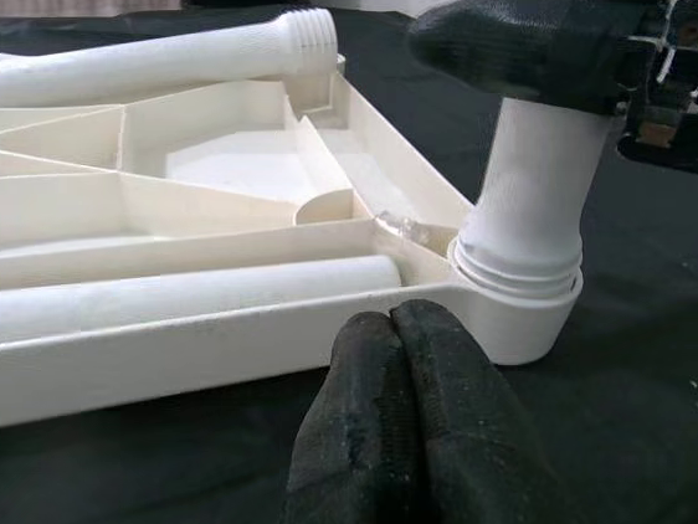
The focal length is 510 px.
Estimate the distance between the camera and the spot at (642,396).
194 millimeters

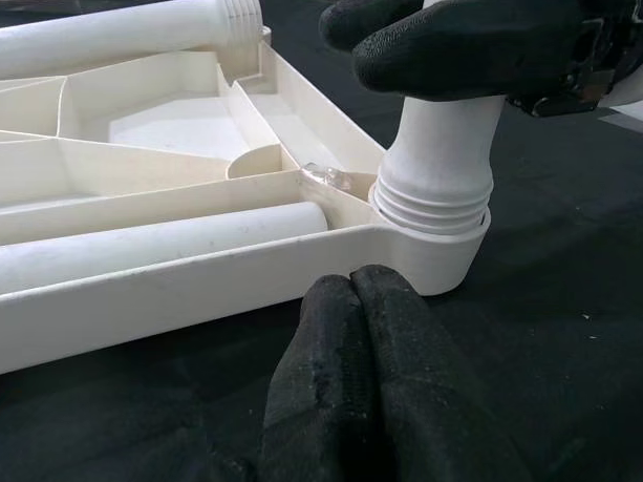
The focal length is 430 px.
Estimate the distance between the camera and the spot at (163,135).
309 millimeters

